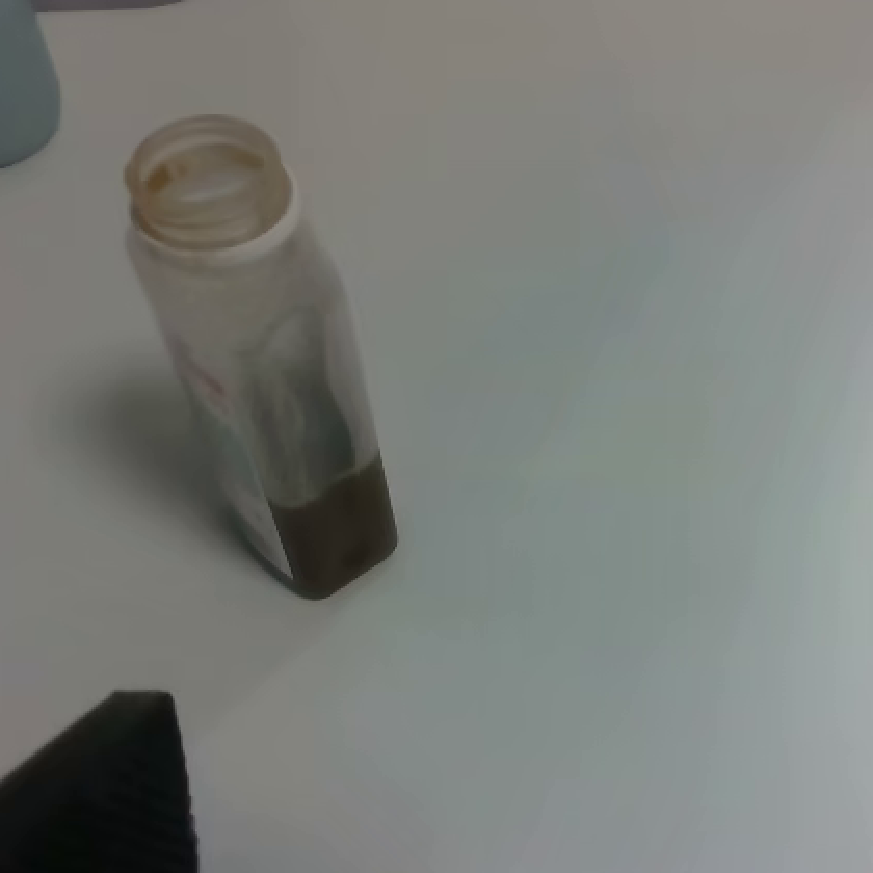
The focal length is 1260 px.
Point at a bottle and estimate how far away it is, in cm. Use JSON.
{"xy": [258, 358], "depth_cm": 33.3}
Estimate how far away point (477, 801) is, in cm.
36.9
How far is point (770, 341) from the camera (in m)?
0.490
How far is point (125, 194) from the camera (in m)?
0.527
